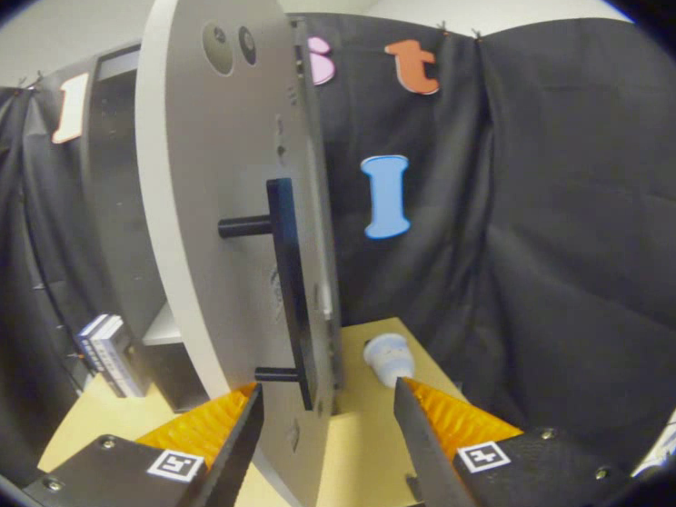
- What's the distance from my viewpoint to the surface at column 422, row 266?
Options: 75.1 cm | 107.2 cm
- 107.2 cm
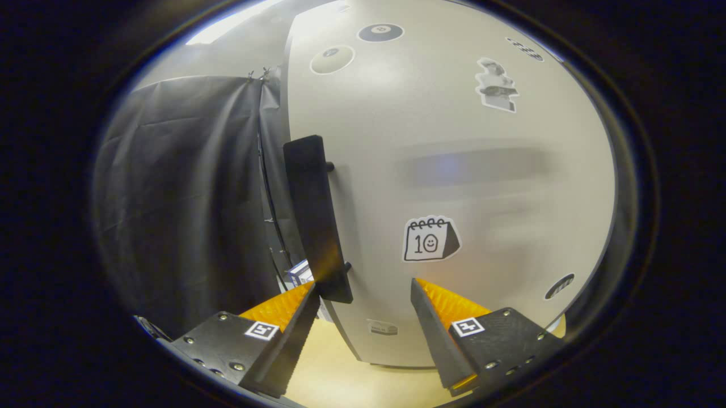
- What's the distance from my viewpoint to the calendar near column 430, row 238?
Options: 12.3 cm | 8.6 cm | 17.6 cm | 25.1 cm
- 12.3 cm
